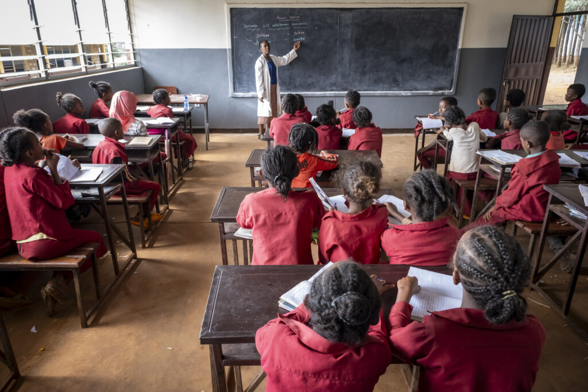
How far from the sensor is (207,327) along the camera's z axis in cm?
122

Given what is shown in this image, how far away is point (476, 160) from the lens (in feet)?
11.7

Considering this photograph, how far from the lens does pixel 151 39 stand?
6.62 m

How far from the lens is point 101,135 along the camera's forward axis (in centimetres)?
362

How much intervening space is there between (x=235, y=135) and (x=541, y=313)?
220 inches

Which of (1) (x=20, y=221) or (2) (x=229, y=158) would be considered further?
(2) (x=229, y=158)

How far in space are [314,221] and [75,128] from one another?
2.99 meters

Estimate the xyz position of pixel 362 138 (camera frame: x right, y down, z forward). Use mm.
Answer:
(609, -514, 3492)

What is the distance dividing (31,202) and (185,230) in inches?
60.2

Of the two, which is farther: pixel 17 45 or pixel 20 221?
pixel 17 45

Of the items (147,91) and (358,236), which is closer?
(358,236)

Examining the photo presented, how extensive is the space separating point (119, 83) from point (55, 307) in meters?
4.35

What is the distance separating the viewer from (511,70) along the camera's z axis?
21.8 feet

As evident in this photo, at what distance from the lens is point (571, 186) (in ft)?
7.80

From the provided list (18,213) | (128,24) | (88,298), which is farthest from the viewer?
(128,24)

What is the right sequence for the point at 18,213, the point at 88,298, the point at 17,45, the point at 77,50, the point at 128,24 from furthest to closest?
the point at 128,24 → the point at 77,50 → the point at 17,45 → the point at 88,298 → the point at 18,213

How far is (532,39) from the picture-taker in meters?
6.59

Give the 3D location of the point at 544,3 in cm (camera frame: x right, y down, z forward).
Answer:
(421, -324, 656)

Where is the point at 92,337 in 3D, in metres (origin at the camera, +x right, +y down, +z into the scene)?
(-1.14, 0.80, 2.21)

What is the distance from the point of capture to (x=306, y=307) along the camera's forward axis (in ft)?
3.34

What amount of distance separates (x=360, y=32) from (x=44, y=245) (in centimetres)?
594

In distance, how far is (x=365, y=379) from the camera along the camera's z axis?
96 centimetres

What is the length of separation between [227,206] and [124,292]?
104 centimetres
